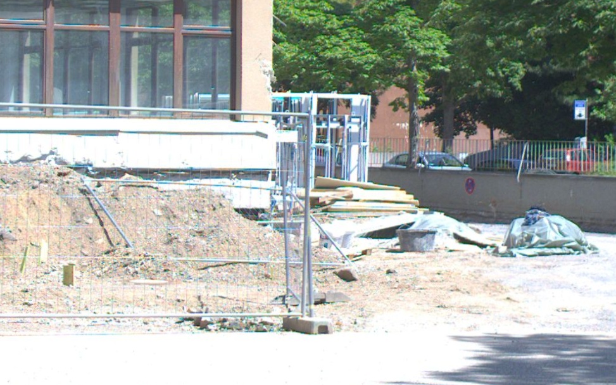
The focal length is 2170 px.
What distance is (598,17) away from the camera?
5337 centimetres

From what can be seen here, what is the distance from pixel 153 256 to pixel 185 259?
57cm

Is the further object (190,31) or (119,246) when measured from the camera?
(190,31)

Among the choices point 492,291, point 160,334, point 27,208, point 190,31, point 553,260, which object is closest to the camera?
point 160,334

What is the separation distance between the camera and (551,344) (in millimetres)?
18460

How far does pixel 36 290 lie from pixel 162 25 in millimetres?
18680

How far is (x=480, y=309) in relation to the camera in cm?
2212

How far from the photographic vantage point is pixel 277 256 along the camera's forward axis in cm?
2871

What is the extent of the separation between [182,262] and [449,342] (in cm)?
835

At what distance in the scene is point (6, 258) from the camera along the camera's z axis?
27222mm

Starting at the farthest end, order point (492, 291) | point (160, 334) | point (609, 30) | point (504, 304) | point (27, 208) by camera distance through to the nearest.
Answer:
point (609, 30) > point (27, 208) > point (492, 291) > point (504, 304) > point (160, 334)

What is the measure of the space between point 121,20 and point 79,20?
78 cm

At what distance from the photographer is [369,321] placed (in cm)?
2041

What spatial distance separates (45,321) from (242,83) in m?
22.5

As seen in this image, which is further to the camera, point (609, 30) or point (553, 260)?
point (609, 30)

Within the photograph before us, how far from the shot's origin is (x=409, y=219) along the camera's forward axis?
1656 inches

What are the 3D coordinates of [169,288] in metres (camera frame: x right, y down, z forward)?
(-1.50, 1.03, 23.50)

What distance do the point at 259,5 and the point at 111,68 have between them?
780cm

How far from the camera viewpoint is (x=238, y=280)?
25629 mm

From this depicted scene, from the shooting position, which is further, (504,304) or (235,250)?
(235,250)

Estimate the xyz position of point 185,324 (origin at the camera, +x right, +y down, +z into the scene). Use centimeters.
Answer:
(-111, 119, 1975)

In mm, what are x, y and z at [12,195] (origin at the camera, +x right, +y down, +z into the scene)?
(-3824, 35, 27992)

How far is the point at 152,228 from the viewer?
2853 cm
